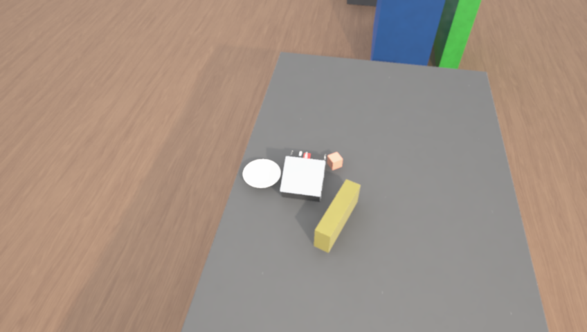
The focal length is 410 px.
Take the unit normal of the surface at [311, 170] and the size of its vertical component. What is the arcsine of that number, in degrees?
68
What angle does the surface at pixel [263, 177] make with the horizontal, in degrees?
1
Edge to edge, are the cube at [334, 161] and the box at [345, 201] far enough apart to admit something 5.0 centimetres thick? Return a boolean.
True
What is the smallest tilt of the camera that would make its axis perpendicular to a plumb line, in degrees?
48
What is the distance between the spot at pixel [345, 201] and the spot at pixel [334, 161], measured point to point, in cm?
15.6
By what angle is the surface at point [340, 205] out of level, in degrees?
0
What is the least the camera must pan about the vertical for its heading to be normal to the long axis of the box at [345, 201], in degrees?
61
